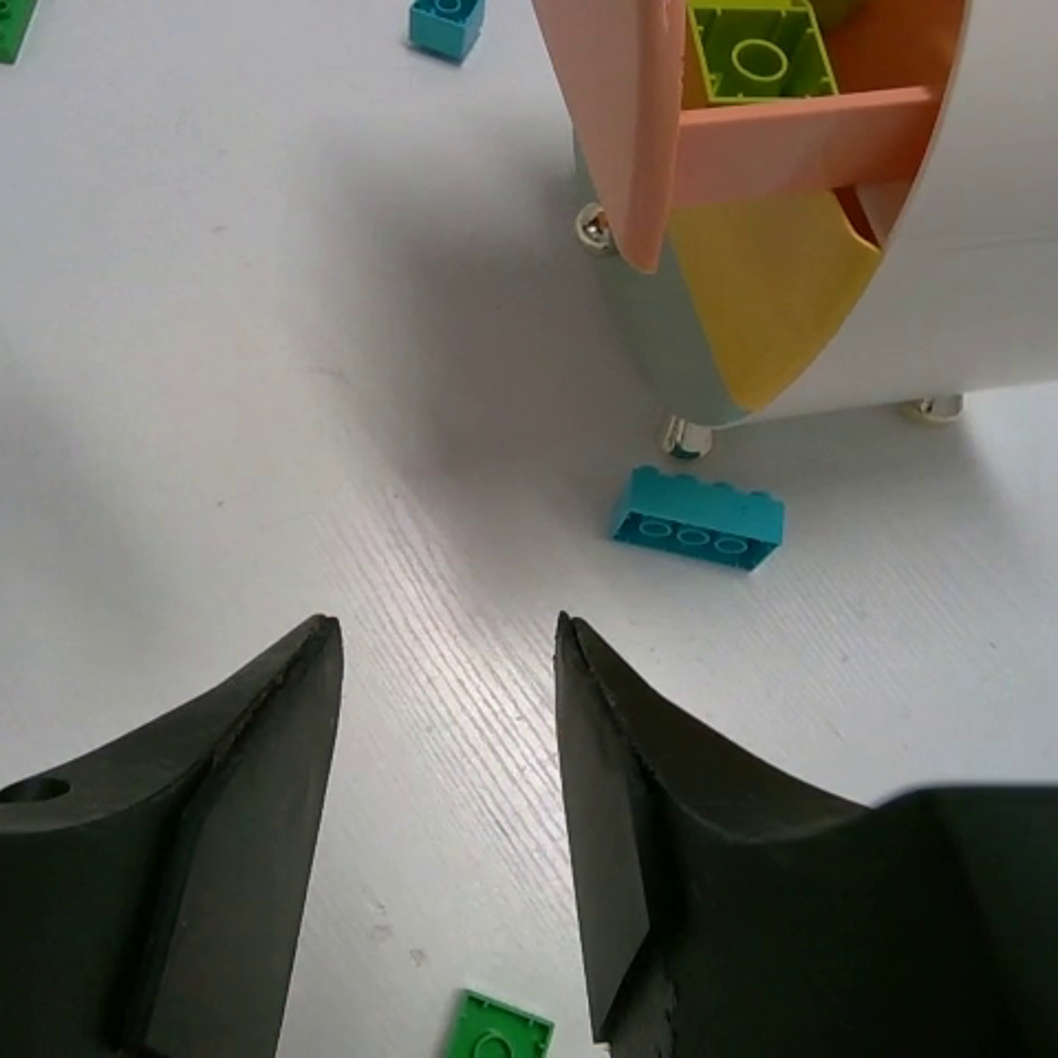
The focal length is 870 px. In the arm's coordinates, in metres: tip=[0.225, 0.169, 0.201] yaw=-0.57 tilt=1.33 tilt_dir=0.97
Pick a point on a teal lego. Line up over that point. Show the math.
Teal lego: at (686, 516)
Spot straight below the gripper: (408, 801)
Error right in the picture ≈ 0.103 m
Error up in the picture ≈ 0.105 m
Picture right, in the arm's axes = (cos(yaw), sin(yaw)) = (cos(-0.57), sin(-0.57)) = (0.842, -0.540)
Picture up, in the arm's axes = (-sin(yaw), cos(yaw)) = (0.540, 0.842)
Move = error right · picture right + error up · picture up = 0.103 · (0.842, -0.540) + 0.105 · (0.540, 0.842) = (0.143, 0.033) m
Target = tip + move = (0.225, 0.169) + (0.143, 0.033) = (0.368, 0.202) m
Distance to move = √(0.143² + 0.033²) = 0.147 m
Lined up before the move (within 0.02 m)? 0.147 ≥ 0.02, so no
